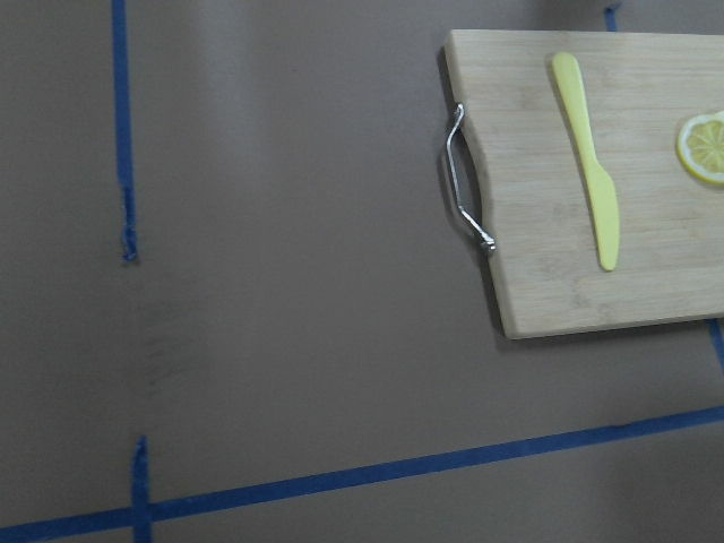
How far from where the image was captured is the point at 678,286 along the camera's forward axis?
0.366 m

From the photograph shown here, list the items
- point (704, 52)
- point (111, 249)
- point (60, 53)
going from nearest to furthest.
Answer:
point (111, 249)
point (60, 53)
point (704, 52)

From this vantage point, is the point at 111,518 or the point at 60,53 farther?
the point at 60,53

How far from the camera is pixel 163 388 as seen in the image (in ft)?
1.013

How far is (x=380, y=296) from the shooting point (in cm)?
34.6

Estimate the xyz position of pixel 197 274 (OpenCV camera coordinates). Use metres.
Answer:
(-0.104, 0.000, 0.330)

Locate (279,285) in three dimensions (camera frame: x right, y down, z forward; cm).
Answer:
(-5.3, 0.7, 33.7)

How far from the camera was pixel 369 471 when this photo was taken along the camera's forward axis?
1.036ft

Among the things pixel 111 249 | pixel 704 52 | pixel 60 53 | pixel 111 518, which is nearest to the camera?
pixel 111 518

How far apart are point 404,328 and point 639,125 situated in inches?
9.45

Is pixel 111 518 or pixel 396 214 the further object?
pixel 396 214

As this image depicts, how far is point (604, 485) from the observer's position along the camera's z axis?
0.337m

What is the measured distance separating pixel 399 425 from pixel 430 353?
50 mm

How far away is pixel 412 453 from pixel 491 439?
5.2 cm

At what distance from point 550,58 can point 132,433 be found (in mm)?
387

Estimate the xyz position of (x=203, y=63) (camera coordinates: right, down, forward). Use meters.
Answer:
(-0.112, -0.149, 0.371)

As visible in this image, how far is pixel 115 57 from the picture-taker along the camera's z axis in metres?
0.361

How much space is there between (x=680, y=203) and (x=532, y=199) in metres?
0.116

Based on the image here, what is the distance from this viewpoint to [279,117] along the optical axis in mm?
370

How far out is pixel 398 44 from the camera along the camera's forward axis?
40.2cm

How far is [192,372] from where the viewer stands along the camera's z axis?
314 millimetres

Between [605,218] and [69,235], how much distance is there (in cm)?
35.4
